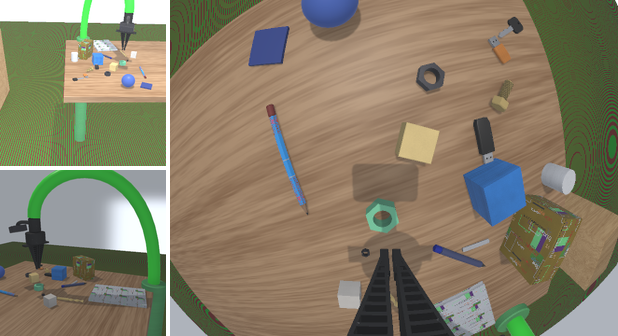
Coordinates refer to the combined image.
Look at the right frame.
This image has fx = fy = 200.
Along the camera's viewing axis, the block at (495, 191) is 17.8 centimetres out.
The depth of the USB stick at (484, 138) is 20.4 centimetres.
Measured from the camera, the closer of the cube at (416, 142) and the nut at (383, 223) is the cube.
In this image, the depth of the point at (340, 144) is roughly 20.1 centimetres.
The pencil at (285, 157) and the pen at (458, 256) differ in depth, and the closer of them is the pencil.
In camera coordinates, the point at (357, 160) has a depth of 20.7 centimetres.
